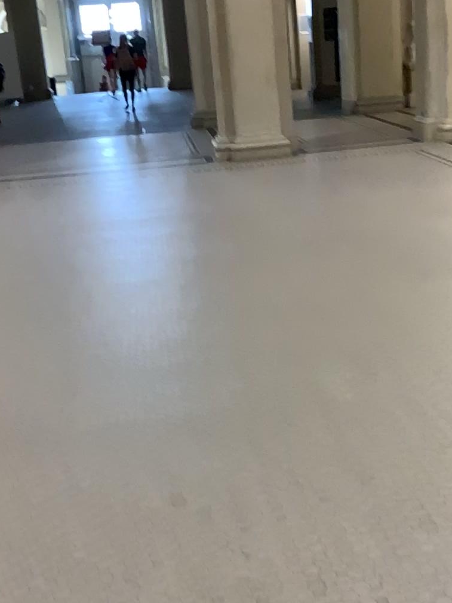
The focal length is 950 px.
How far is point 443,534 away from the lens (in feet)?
9.25

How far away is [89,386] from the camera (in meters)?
4.26

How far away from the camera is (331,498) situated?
3092 millimetres

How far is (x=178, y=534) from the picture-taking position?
2.95m

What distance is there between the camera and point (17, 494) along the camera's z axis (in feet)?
10.9

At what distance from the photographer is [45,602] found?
2.67m

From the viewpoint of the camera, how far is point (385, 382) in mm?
4024

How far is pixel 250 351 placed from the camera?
4.52 metres
